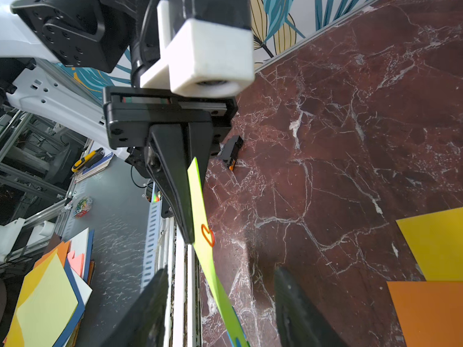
[request] To keep the orange document seen at (445,323) in view, which half of the photo should you cover, the right or left?
[reply] Left
[request] Splitting the image down the middle, would the left piece hold less or more of the yellow document seen at (461,242) than the right piece?
[reply] Less
[request] To set a cup down as far from the orange document seen at (445,323) as possible, which side of the image should it go on, right or left?
[reply] Left
